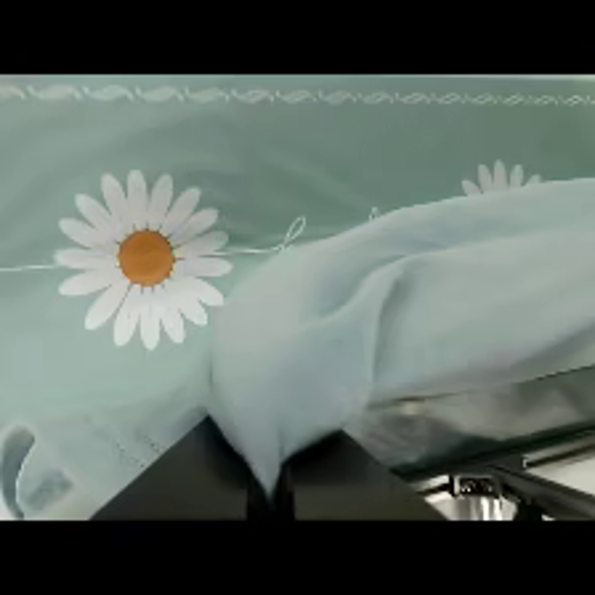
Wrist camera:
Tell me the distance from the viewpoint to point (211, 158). The camera is 0.457m from point (211, 158).
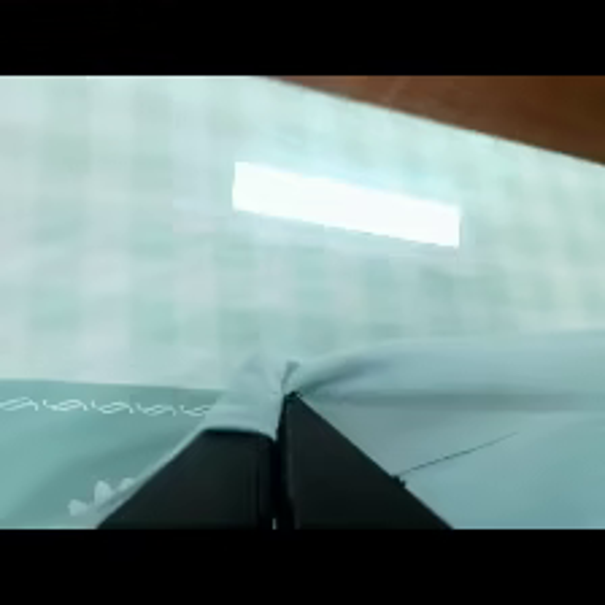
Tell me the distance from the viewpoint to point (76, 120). The camera is 0.586m from point (76, 120).
